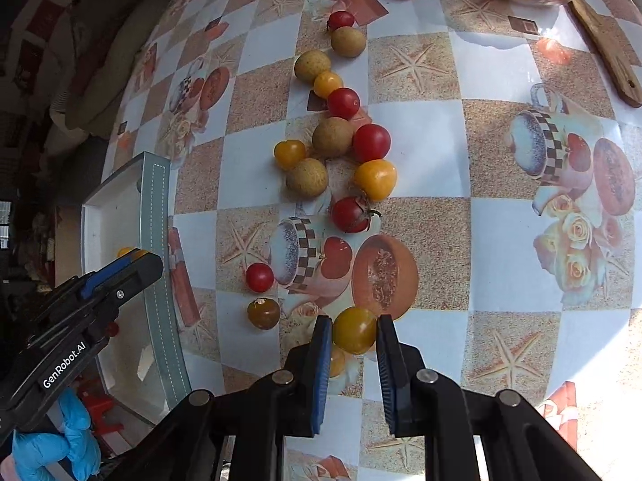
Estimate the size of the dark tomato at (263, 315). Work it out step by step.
True size ≈ 2.1 cm
Endpoints: (263, 297), (263, 330)
Size in pixels = 330 - 297 = 33 px
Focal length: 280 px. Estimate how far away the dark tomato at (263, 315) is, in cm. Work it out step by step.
Distance = focal length · true size / size in pixels = 280 · 2.1 / 33 = 17.8 cm
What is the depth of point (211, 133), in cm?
20.7
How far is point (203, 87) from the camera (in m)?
0.215
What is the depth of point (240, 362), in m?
0.197
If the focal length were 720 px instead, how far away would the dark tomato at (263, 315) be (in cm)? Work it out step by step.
Distance = focal length · true size / size in pixels = 720 · 2.1 / 33 = 45.8 cm
